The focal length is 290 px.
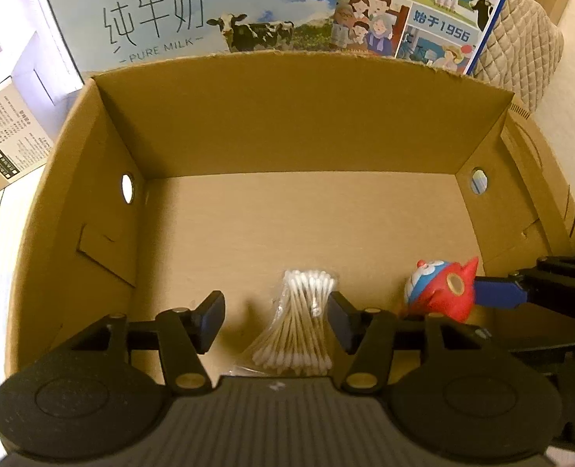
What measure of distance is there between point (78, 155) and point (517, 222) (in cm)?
32.6

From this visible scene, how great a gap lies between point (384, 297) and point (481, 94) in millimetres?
189

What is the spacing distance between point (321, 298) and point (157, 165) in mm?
177

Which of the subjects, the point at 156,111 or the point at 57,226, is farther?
the point at 156,111

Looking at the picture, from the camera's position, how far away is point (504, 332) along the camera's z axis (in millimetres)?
200

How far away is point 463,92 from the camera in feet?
0.59

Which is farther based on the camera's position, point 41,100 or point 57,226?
point 41,100

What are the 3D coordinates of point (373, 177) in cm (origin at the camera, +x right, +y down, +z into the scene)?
(8.4, -5.4, 27.3)

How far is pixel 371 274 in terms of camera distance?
0.23 m

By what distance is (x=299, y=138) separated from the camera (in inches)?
8.92

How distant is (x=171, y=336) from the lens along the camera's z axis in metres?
0.08

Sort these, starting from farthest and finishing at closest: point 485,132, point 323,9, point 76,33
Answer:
1. point 323,9
2. point 485,132
3. point 76,33

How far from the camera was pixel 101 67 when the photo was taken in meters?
0.20

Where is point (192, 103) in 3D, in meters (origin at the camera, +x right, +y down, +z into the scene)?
(-0.065, -0.089, 0.179)

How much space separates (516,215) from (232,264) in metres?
0.25

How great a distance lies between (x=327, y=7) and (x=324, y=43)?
5.0cm

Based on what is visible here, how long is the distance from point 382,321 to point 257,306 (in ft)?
0.45

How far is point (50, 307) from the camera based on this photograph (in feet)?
0.35

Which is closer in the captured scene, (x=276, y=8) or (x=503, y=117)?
(x=503, y=117)

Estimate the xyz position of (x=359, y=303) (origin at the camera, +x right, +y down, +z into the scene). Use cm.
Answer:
(5.7, 5.5, 22.3)

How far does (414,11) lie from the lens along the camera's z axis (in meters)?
0.25

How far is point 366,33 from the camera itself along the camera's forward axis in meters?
0.30

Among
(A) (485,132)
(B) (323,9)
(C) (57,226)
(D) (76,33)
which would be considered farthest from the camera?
(B) (323,9)
